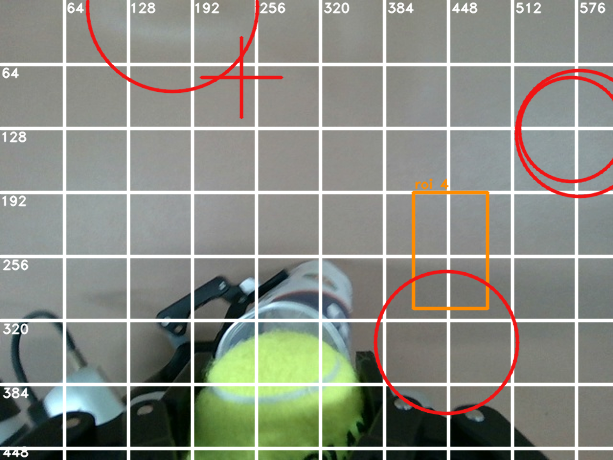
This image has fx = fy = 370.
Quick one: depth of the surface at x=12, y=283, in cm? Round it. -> 46
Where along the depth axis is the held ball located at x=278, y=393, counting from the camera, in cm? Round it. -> 11
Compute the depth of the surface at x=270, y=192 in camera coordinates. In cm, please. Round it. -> 41
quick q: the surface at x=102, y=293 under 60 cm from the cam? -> Yep
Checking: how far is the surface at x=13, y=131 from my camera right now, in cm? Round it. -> 46
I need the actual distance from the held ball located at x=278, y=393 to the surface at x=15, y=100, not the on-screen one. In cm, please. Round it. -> 54
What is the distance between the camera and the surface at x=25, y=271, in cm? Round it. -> 46
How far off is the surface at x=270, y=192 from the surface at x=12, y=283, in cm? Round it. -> 35
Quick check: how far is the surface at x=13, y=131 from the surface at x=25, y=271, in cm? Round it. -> 17
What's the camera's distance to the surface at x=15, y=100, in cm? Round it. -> 45
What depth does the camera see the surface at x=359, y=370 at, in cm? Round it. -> 14
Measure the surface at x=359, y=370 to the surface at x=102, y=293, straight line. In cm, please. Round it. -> 41
